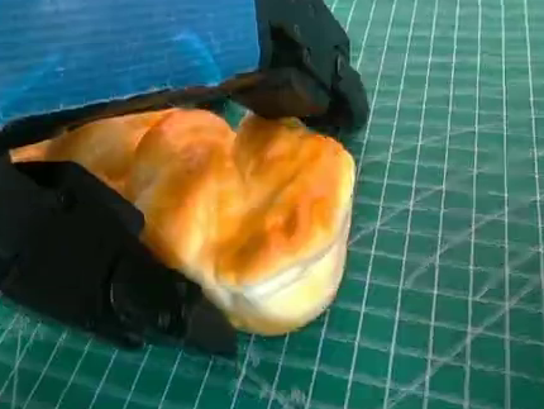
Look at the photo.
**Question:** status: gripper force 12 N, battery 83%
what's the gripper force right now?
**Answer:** the gripper force is 12 N.

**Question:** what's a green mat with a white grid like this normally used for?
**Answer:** protecting a table while cutting

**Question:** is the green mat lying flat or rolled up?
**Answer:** the green mat is lying flat.

**Question:** Can you see whether point (105, 374) or point (504, 48) is farther from the camera?
**Answer:** point (504, 48)

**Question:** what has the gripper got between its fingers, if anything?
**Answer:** a golden-brown piece of bread

